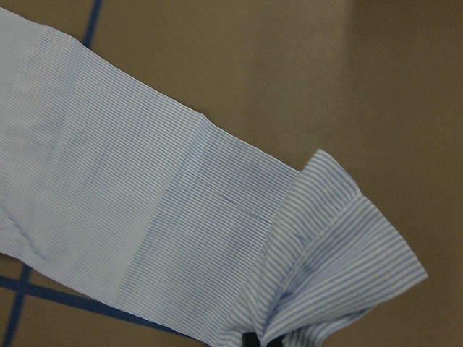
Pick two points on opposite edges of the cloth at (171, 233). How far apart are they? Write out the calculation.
Actual span: about 17.1 cm
Opposite edges: (135, 314), (219, 129)
Span in the image = sqrt((219 - 135)^2 + (314 - 129)^2) = 203 px
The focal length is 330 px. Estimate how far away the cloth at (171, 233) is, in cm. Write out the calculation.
Distance = focal length * actual span / span in the image = 330 * 17.1 / 203 = 27.8 cm
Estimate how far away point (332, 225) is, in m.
0.149
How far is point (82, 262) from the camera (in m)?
0.288
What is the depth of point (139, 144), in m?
0.300
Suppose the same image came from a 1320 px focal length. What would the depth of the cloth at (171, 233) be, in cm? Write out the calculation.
Distance = focal length * actual span / span in the image = 1320 * 17.1 / 203 = 111.2 cm
